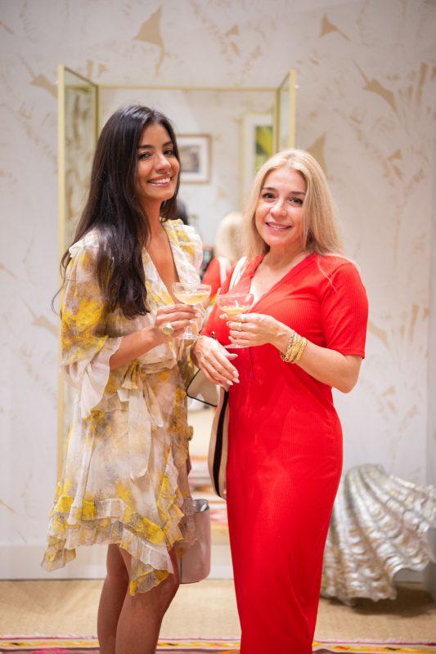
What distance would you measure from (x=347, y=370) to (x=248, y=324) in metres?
0.35

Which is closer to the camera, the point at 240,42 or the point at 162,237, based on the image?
the point at 162,237

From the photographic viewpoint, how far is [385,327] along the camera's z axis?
3.94 metres

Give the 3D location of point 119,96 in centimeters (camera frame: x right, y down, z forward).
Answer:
(-50, -117, 371)

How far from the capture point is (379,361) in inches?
155

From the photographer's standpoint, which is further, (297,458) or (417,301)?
(417,301)

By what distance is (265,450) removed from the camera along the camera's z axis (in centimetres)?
228

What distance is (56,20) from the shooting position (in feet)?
12.2

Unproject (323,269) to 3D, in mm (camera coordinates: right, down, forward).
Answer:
(331, -181, 2295)

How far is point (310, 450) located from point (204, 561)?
60 cm

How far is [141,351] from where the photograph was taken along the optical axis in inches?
86.3

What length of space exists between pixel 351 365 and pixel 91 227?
91 cm

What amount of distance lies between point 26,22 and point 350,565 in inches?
123

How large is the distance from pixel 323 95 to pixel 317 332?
1945 millimetres

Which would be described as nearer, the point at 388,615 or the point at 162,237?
the point at 162,237

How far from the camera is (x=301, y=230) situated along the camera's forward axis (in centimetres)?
234

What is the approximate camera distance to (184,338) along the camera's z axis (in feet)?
7.28

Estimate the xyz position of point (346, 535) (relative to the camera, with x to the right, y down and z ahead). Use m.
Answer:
(0.62, 1.00, 3.53)

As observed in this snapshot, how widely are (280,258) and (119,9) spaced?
201 cm

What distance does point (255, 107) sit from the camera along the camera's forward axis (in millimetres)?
3738

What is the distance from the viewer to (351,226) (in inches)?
153
